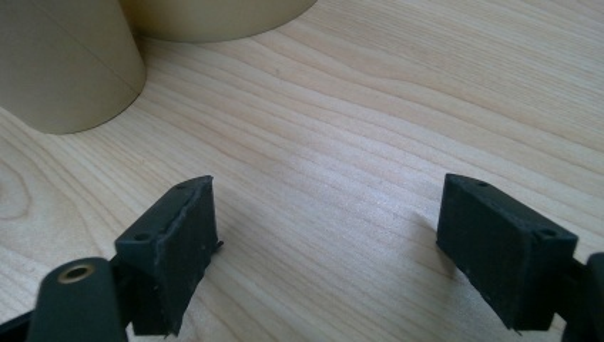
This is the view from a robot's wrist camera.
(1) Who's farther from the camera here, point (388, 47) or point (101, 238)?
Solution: point (388, 47)
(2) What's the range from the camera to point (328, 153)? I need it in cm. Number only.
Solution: 12.1
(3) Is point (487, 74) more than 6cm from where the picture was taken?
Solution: yes
